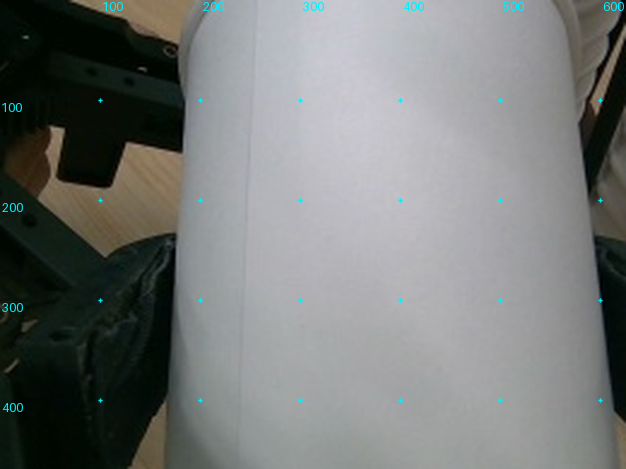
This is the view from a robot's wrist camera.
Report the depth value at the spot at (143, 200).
26.9 cm
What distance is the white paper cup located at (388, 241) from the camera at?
6.3 cm
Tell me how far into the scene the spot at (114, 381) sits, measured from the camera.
6.6 cm
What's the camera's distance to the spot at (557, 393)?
6.3 cm
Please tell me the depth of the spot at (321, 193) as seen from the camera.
6.5 cm
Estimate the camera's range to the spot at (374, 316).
6.1 cm
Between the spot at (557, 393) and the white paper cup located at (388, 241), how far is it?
2.8 cm
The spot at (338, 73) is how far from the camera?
6.8 cm
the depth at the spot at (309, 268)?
6.3 cm
